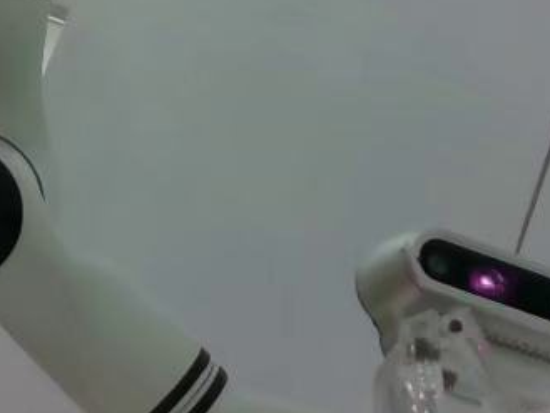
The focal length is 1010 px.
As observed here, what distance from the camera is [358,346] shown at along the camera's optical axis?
0.729m

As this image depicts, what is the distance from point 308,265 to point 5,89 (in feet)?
1.190

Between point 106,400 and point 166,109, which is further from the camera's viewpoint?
point 166,109

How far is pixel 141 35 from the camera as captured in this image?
2.586 ft

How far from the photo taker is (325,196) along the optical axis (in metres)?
0.753

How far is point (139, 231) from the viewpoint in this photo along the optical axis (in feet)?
2.486

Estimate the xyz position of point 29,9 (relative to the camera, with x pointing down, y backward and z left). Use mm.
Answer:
(-83, -420, 104)

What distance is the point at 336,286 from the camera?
738 mm

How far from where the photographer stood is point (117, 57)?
0.786m

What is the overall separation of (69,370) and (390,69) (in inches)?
17.02

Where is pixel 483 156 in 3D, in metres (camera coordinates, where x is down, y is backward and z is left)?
(-0.037, -0.750, -0.152)

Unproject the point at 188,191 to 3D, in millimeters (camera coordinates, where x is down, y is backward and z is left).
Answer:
(-11, -761, 66)

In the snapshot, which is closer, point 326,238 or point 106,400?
point 106,400

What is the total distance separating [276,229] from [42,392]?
20.7 centimetres

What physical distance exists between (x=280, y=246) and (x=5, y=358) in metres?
0.218

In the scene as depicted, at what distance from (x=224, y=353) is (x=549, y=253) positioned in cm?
24.0

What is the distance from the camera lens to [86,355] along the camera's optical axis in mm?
409

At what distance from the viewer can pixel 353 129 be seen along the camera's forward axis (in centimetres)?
76.2

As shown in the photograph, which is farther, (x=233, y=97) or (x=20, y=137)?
(x=233, y=97)

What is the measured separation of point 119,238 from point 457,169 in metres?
0.255

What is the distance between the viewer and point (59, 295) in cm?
40.5
